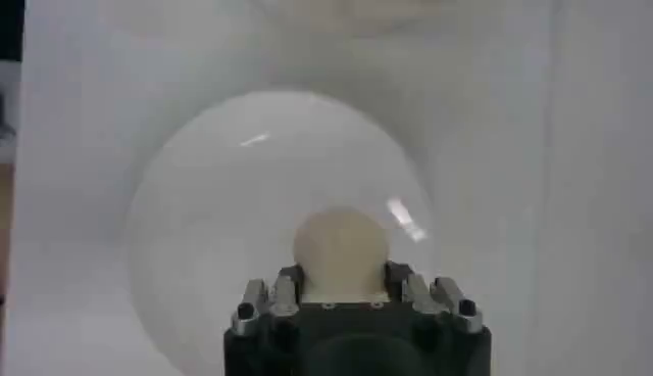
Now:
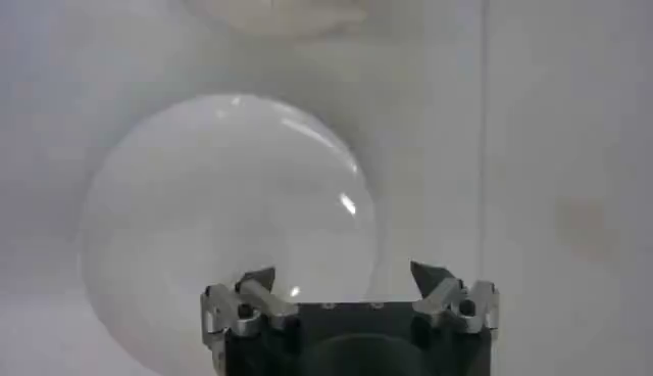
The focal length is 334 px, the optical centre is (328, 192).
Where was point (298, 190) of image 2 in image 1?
[347, 196]
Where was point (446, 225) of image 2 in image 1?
[498, 240]
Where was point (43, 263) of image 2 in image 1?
[85, 260]
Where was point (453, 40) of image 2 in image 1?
[516, 42]
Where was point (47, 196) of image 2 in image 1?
[92, 191]
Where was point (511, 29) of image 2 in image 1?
[579, 31]
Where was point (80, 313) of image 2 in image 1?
[119, 314]
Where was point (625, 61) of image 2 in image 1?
out of view
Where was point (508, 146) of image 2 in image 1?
[568, 158]
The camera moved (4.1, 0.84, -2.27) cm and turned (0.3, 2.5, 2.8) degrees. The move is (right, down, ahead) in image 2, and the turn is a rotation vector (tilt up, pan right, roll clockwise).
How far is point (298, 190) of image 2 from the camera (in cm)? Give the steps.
Same point in image 1: (347, 196)
Lens distortion: small
Corrected for the turn = (347, 196) rotated by (-0.3, -2.5, -2.8) degrees = (333, 197)
Disparity in x = 333 - 298 = 35 px
Pixels from centre = 333 - 328 = 5 px
Depth = (focal length * move right - pixels from centre * move ahead) / disparity = (334 * 4.1 - 5 * (-2.27)) / 35 = (1369.4 - (-11.35)) / 35 = 1380.75 / 35 = 39.5 cm
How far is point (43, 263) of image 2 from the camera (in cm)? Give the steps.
Same point in image 1: (85, 260)
Lens distortion: small
Corrected for the turn = (85, 260) rotated by (-0.3, -2.5, -2.8) degrees = (66, 277)
Disparity in x = 66 - 43 = 23 px
Pixels from centre = 66 - 328 = -262 px
Depth = (focal length * move right - pixels from centre * move ahead) / disparity = (334 * 4.1 - (-262) * (-2.27)) / 23 = (1369.4 - 594.74) / 23 = 774.66 / 23 = 33.7 cm
